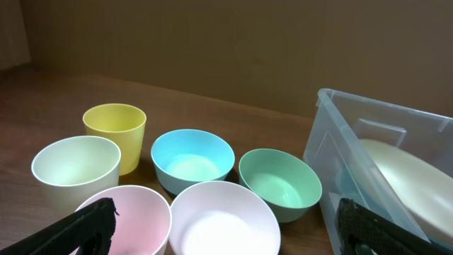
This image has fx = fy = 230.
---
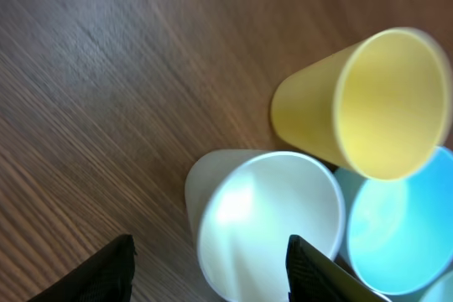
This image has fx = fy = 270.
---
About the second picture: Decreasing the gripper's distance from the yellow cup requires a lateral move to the right.
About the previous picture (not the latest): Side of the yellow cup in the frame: left.
